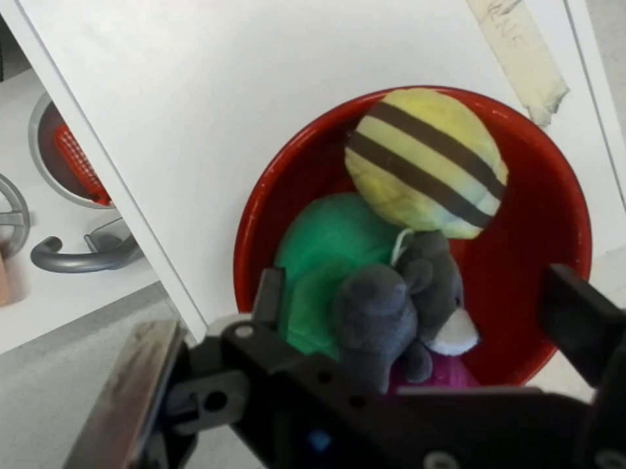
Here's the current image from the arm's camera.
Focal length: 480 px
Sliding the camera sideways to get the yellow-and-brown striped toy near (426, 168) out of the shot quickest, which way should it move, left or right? left
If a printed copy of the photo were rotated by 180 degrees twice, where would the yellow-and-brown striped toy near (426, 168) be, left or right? right
